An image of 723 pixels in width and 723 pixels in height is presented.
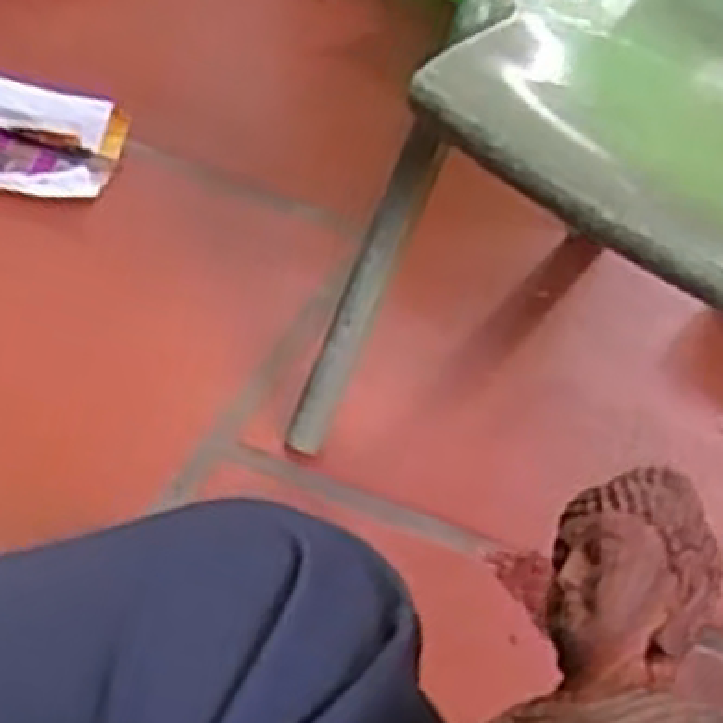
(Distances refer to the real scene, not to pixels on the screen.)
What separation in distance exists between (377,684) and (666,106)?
0.319 m

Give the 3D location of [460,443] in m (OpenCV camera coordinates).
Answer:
(0.061, 0.051, 0.812)

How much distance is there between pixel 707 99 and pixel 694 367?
0.260 metres

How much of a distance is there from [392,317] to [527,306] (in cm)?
9.7

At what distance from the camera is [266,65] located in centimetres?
113.3

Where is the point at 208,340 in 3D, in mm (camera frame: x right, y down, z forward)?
(-97, -13, 845)

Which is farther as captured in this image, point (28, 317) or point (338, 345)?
point (28, 317)

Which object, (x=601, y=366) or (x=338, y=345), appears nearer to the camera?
(x=338, y=345)

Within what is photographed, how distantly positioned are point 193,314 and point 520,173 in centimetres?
34.8

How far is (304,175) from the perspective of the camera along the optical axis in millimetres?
1021

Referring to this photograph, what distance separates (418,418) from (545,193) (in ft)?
0.960

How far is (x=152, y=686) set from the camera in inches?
16.54

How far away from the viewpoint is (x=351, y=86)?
1.143 meters

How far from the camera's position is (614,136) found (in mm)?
596

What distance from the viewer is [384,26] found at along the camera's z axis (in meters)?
1.140

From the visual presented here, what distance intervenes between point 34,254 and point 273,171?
219mm

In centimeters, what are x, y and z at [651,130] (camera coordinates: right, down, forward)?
(13.1, -10.3, 59.7)

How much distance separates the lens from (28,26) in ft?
3.637

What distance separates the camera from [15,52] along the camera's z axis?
3.611 ft

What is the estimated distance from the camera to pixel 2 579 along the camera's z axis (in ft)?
1.422
